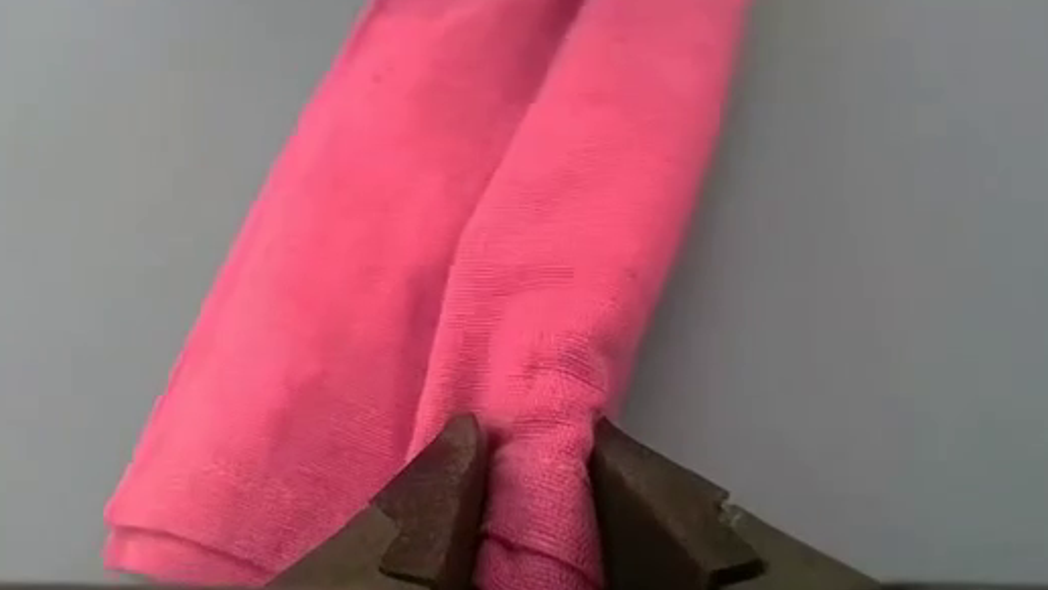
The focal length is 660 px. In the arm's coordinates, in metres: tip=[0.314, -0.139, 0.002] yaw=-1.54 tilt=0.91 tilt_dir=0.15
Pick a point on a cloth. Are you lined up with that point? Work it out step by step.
Cloth: at (434, 203)
Going straight down, the gripper lands at: (526, 460)
Error right in the picture ≈ -0.017 m
Error up in the picture ≈ 0.062 m
Picture right, in the arm's axes = (cos(yaw), sin(yaw)) = (cos(-1.54), sin(-1.54)) = (0.031, -1.000)
Picture up, in the arm's axes = (-sin(yaw), cos(yaw)) = (1.000, 0.031)
Move = error right × picture right + error up × picture up = -0.017 × (0.031, -1.000) + 0.062 × (1.000, 0.031) = (0.061, 0.019) m
Goal = tip + move = (0.314, -0.139) + (0.061, 0.019) = (0.375, -0.120) m
Length of the move = √(0.061² + 0.019²) = 0.064 m
Lined up (within 0.02 m)? 0.064 ≥ 0.02, so no
